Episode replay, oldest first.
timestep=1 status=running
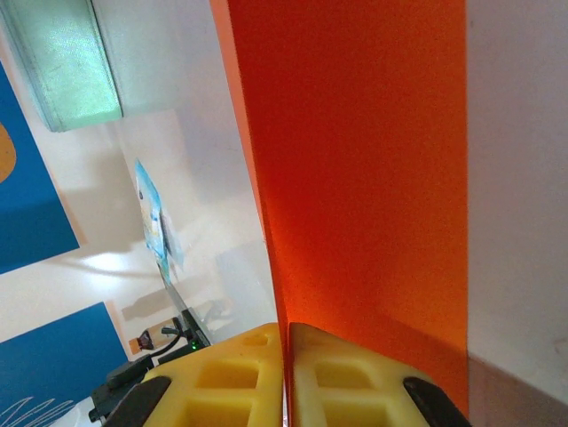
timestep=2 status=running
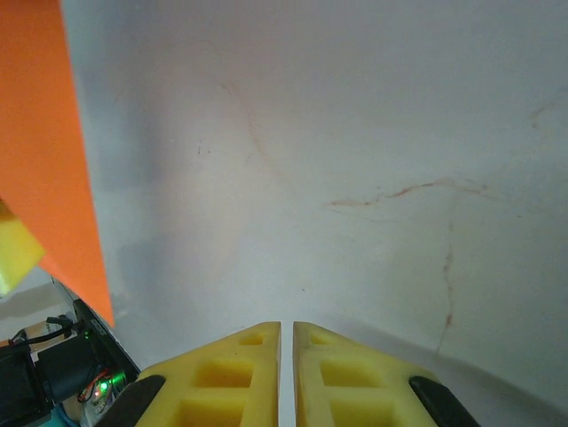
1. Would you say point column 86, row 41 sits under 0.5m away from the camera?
Yes.
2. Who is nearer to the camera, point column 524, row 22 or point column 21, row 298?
Point column 524, row 22.
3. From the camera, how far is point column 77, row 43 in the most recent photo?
0.235m.
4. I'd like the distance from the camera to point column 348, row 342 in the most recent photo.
0.078m.
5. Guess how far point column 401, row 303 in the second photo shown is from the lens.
0.097m.
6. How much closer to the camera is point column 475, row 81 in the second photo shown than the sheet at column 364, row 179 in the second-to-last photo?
0.020m.
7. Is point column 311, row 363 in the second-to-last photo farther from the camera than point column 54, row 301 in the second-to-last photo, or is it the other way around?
Point column 54, row 301 in the second-to-last photo.
